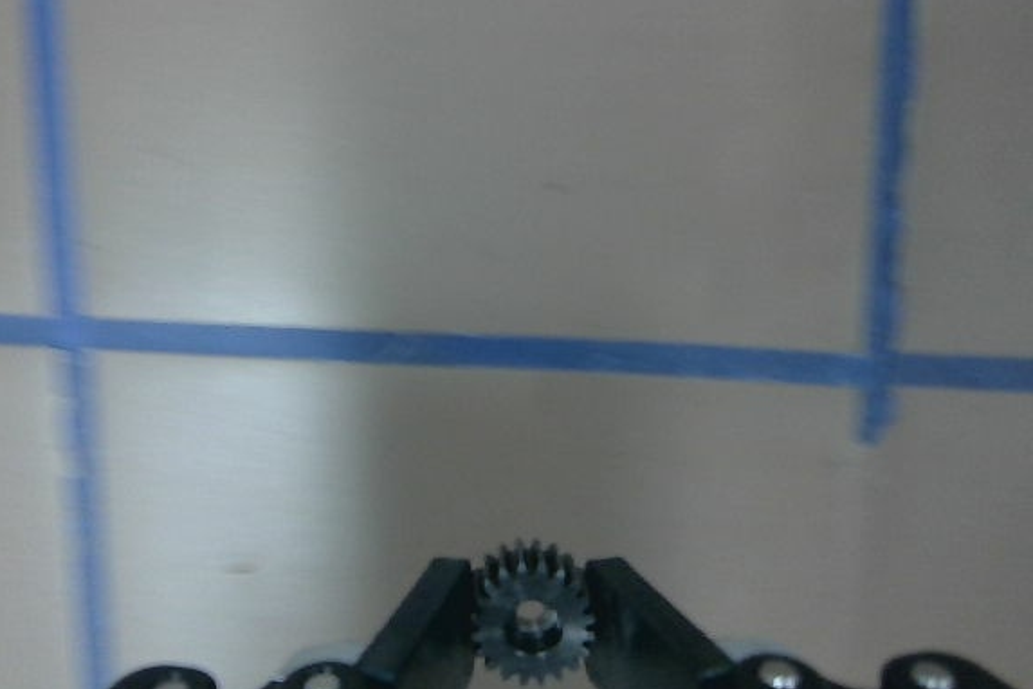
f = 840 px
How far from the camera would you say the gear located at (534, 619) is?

about 13.7 cm

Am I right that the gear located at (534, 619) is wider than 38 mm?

no

